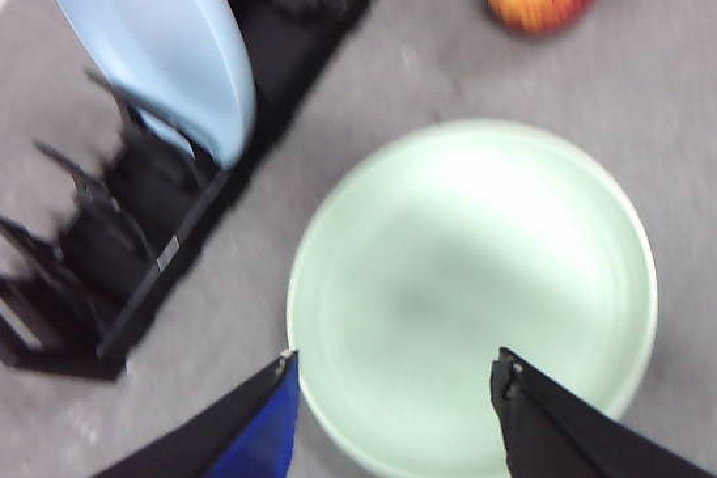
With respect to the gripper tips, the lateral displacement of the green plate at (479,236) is 4.9 cm right.
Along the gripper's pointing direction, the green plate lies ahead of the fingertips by 21.6 cm.
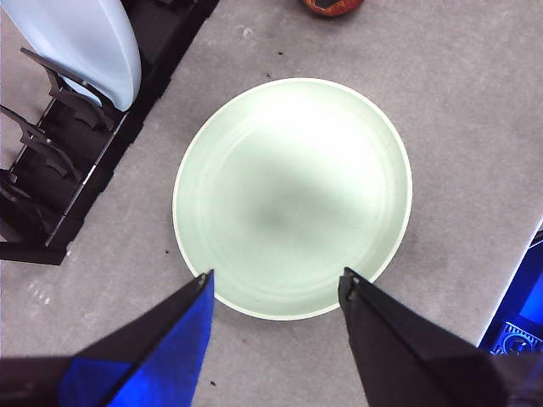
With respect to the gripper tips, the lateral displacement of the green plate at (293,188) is 1.4 cm right.
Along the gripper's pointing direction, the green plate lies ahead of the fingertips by 20.6 cm.
